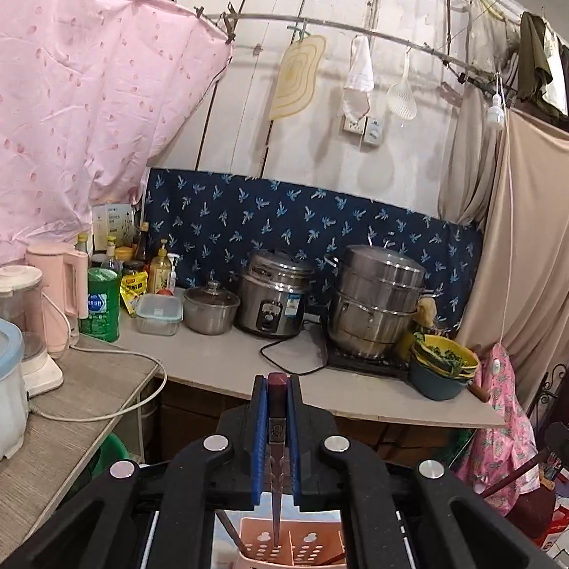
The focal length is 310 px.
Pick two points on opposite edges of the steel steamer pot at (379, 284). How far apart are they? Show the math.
True size ~ 27.4 cm
Edge pixels: (330, 302), (417, 302)
Size in the image = 417 - 330 = 87 px
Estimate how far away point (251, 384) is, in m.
0.747
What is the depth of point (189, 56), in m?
0.865
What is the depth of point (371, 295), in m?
0.860
